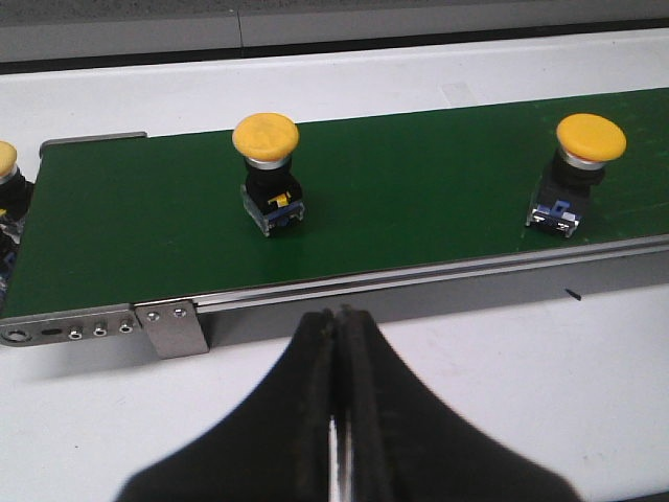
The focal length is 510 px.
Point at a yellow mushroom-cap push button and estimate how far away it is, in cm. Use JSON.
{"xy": [266, 138], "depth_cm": 29.5}
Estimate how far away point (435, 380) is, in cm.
35.5
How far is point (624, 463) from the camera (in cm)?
32.3
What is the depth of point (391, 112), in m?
0.53
